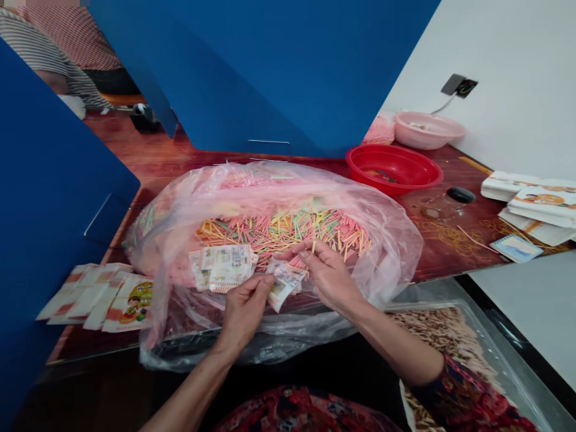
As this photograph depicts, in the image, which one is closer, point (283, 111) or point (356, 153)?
point (283, 111)

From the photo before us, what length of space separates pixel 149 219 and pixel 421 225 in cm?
69.3

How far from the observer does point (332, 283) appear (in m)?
0.24

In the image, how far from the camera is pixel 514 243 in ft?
1.63

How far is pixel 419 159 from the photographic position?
626 mm

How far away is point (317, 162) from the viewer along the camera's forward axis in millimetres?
737

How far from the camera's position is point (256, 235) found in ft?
1.50

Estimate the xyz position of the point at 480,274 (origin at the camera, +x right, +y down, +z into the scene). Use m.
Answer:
(1.075, 0.433, 0.984)

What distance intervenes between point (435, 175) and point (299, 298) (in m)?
0.64

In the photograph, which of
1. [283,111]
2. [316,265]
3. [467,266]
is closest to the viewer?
[316,265]

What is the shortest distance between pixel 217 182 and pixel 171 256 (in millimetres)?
225

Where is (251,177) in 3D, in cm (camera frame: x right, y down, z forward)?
(-9.2, -12.8, 48.2)

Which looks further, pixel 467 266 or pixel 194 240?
pixel 467 266

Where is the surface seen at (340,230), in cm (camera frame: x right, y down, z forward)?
(13.5, 5.0, 47.1)

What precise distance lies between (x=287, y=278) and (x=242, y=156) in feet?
2.02

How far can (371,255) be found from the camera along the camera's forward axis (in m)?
0.44

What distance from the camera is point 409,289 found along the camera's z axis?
40.40 inches

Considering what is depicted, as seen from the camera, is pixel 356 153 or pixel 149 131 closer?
pixel 356 153

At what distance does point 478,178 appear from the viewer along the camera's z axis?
29.84 inches

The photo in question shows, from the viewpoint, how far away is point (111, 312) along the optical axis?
0.30 metres

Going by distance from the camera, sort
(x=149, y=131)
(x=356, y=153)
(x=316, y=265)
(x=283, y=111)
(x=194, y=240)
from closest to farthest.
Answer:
(x=316, y=265)
(x=194, y=240)
(x=283, y=111)
(x=356, y=153)
(x=149, y=131)

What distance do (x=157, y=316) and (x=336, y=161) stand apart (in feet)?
2.55

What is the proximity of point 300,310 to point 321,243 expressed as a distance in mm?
186
